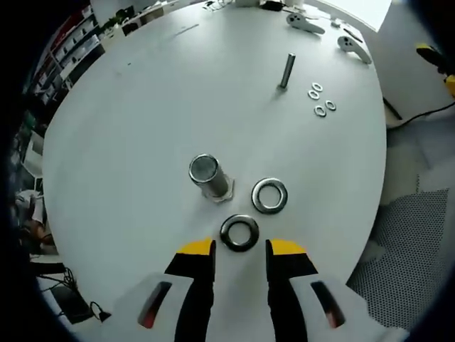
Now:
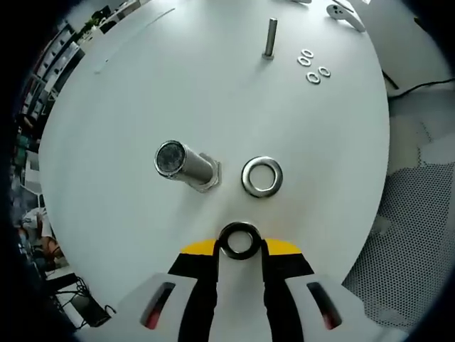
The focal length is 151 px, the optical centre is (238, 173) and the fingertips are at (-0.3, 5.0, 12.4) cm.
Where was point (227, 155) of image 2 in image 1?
[240, 174]
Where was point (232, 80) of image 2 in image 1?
[248, 106]
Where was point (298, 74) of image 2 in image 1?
[308, 107]
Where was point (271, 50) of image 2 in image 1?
[286, 82]
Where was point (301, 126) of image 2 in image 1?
[306, 154]
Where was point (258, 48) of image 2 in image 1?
[274, 79]
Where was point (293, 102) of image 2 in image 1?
[301, 132]
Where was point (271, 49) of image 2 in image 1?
[286, 82]
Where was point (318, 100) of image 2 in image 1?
[324, 131]
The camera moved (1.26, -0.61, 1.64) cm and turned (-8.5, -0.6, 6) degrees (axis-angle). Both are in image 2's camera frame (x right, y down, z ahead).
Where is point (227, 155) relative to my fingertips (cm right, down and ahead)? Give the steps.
Same point in image 1: (240, 174)
Lens distortion: small
Corrected for the turn = (240, 174) rotated by (8.5, 0.6, -6) degrees = (241, 151)
Shift in x = 241 - 227 = 14 px
Pixels from centre = 241 - 238 = 3 px
Depth = (focal length * move right - pixels from centre * move ahead) / shift = (151 * 1.26 - 3 * 1.64) / 14 = (190.26 - 4.92) / 14 = 185.34 / 14 = 13.2 cm
Right of the camera = (x - centre x) * depth / focal length = (227 - 238) * 13.2 / 151 = -1.0 cm
Down from the camera = (y - centre y) * depth / focal length = (155 - 173) * 13.2 / 151 = -1.6 cm
From the fingertips = (right, down, depth) - fingertips = (-1.0, -1.6, 13.2) - (-0.3, 5.0, 12.4) = (-0.7, -6.6, 0.8) cm
Between the fingers? no
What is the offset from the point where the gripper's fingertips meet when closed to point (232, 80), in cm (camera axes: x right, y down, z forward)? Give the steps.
Same point in image 1: (248, 106)
Lens distortion: too large to triangulate
Depth by eye ~ 14.2 cm
Right of the camera ~ -0.7 cm
Down from the camera ~ -10.2 cm
From the fingertips = (right, down, depth) - fingertips = (-0.7, -10.2, 14.2) - (-0.3, 5.0, 12.4) = (-0.4, -15.2, 1.8) cm
Between the fingers? no
